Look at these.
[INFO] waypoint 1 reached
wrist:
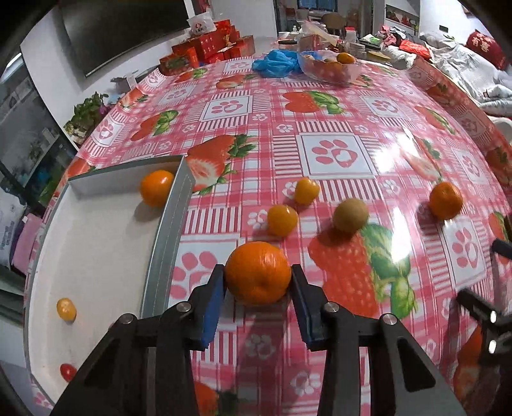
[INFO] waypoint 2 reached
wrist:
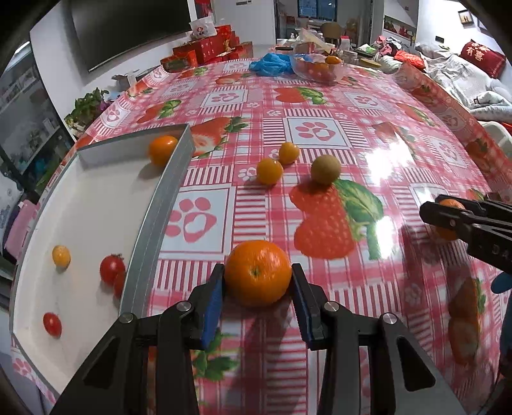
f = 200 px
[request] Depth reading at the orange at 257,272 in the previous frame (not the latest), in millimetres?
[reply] 100 millimeters
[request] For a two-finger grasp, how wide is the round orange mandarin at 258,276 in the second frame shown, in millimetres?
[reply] 38 millimeters
